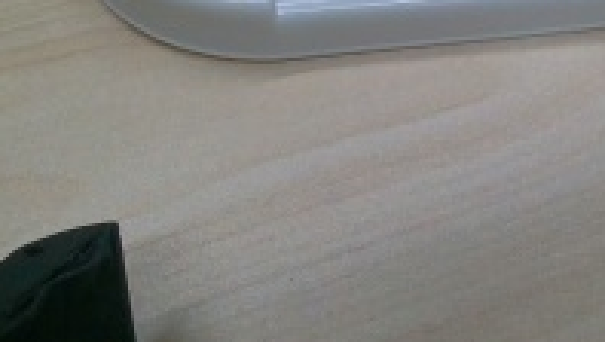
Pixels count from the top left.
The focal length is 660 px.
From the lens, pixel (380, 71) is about 4.7 inches away.
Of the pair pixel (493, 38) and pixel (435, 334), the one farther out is pixel (493, 38).
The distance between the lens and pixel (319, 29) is 4.6 inches.
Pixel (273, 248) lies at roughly 4.2 inches from the camera.
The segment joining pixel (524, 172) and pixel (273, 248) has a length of 1.7 inches.
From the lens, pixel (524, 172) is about 4.2 inches away.
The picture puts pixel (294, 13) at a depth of 4.6 inches.
